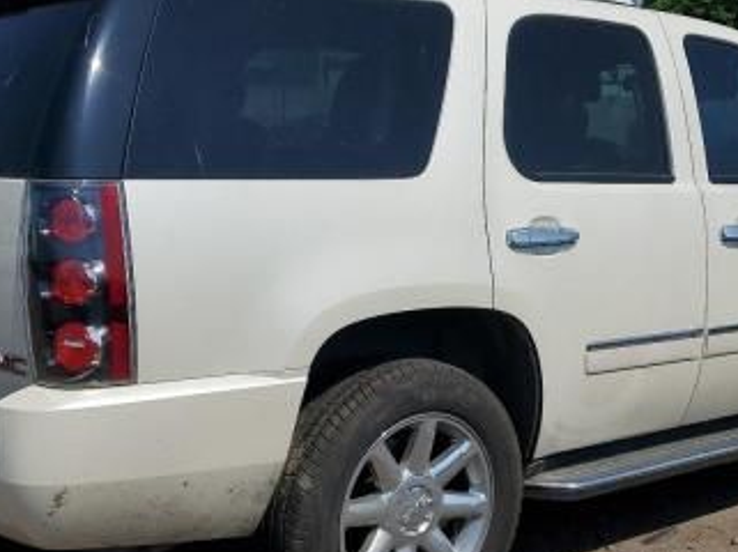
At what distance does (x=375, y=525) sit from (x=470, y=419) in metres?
0.40

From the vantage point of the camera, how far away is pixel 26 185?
3098mm

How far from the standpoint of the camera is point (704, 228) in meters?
4.29

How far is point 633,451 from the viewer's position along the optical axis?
14.1 ft

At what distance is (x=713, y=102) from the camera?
451cm

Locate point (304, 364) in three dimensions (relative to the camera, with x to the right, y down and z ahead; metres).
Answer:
(-0.16, 0.23, 3.30)

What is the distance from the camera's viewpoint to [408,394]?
3.51m

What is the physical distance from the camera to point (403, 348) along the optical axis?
3752 millimetres

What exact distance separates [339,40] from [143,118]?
68cm

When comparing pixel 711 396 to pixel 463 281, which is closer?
pixel 463 281

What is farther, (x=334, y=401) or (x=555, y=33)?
(x=555, y=33)

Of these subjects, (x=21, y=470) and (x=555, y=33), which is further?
(x=555, y=33)

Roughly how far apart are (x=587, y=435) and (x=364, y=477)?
867 millimetres

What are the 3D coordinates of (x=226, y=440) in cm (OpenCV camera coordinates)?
(-35, 41, 319)

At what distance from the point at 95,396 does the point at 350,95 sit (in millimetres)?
1109

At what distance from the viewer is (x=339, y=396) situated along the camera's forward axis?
3.45m

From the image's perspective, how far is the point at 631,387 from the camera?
13.5 feet

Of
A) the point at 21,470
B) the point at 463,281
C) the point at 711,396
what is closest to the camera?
the point at 21,470

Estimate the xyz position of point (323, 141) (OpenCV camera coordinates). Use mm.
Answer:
(-122, -358, 3459)

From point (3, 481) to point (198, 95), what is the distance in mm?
1049

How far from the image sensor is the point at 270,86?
11.1 feet

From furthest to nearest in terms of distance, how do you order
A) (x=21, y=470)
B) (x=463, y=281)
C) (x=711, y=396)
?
(x=711, y=396), (x=463, y=281), (x=21, y=470)

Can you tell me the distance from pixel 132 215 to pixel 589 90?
1.70m
